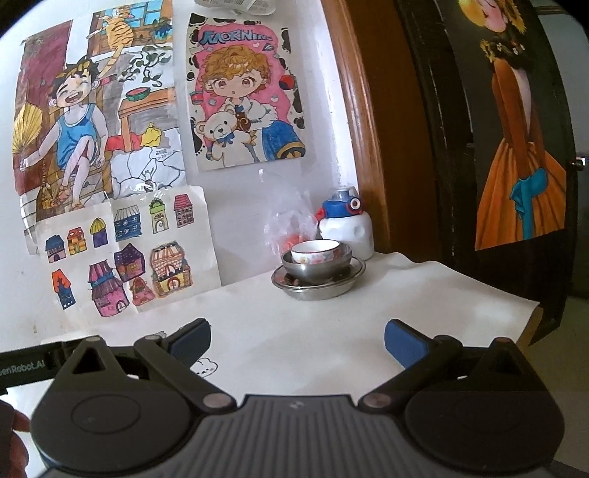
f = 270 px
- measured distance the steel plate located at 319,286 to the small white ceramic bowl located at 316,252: 6.1 cm.
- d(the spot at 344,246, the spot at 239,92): 39.7 cm.
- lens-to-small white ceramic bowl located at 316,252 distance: 44.7 cm.
